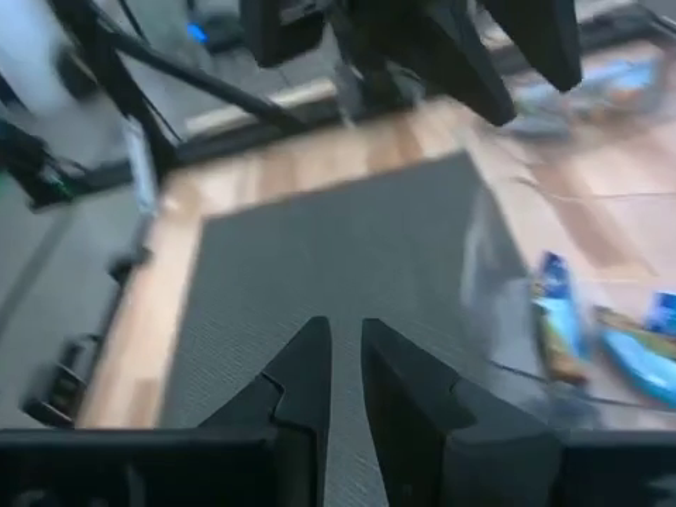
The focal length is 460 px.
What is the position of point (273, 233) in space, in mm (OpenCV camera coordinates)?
(-81, -25, 568)

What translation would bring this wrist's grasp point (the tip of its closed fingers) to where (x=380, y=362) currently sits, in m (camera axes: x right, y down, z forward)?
(0.006, 0.001, -0.023)

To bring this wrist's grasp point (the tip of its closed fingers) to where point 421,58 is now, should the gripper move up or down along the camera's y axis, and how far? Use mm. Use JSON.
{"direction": "up", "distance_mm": 104}

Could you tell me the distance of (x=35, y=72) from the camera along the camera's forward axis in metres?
3.592

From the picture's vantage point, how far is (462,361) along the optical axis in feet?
1.258

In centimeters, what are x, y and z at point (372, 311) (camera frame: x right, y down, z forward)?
(3.2, 5.6, 44.3)

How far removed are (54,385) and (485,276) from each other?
0.420 metres

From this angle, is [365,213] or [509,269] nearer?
[509,269]

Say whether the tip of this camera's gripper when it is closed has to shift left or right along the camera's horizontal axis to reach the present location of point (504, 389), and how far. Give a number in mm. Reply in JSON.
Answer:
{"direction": "right", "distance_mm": 125}

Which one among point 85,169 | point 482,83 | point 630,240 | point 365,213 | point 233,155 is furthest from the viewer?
point 85,169

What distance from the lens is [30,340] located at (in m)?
1.853

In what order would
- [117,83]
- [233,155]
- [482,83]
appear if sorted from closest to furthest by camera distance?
[482,83], [117,83], [233,155]

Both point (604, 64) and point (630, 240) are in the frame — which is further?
point (604, 64)

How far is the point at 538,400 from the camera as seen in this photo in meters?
0.347

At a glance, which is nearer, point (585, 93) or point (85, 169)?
point (585, 93)

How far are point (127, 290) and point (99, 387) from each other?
0.461 ft

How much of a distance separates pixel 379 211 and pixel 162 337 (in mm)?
284

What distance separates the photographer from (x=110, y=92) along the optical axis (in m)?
0.643

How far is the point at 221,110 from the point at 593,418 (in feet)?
2.413

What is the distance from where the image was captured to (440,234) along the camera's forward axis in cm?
49.4

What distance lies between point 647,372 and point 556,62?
0.230 meters

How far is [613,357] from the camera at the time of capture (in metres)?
0.356

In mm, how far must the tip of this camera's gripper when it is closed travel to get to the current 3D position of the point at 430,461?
47

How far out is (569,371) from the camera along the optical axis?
33.4 cm

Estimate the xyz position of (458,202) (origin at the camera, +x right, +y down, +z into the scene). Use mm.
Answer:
(133, -57, 523)

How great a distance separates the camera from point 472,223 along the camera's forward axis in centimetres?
49.4

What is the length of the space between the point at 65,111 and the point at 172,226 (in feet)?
13.531
